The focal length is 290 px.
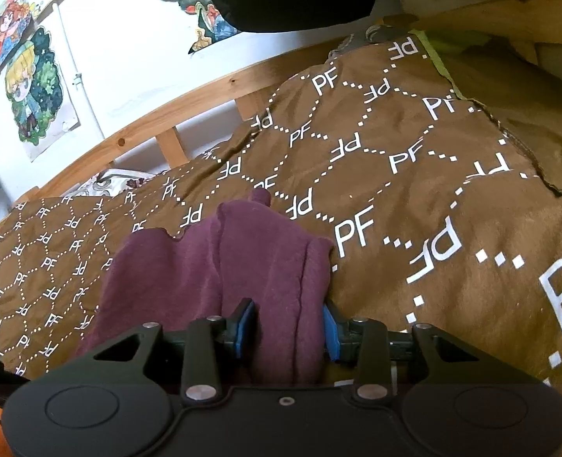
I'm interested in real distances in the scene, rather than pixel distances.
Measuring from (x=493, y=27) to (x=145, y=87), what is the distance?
0.676 meters

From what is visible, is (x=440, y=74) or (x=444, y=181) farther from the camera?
(x=440, y=74)

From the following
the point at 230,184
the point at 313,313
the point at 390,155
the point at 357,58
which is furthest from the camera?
the point at 230,184

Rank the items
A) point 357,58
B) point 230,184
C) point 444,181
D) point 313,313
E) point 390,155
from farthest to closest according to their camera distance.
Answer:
1. point 230,184
2. point 357,58
3. point 390,155
4. point 444,181
5. point 313,313

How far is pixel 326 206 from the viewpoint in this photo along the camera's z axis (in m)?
0.231

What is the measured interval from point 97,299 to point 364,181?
356 mm

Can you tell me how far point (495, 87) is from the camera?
18.5cm

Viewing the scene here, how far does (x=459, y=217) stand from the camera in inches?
4.75

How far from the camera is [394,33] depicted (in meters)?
0.324

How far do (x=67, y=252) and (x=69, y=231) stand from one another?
5.8cm

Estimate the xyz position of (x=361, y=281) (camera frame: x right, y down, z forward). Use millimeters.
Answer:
(44, 29, 154)

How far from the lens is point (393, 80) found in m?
0.252

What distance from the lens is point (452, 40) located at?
235mm

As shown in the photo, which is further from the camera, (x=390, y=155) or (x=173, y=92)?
(x=173, y=92)

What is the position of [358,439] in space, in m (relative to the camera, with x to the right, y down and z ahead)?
(0.013, 0.037, 0.040)

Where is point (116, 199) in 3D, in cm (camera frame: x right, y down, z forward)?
(-32.3, -5.9, 50.6)

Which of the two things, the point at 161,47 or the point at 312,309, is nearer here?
the point at 312,309

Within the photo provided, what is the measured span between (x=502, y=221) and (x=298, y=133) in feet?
0.841

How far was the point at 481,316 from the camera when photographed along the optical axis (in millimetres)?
85

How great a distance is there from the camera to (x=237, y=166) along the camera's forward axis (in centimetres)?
35.9

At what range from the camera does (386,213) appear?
0.580 ft

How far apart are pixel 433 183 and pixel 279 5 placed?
0.907ft

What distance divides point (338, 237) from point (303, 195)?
2.88 inches
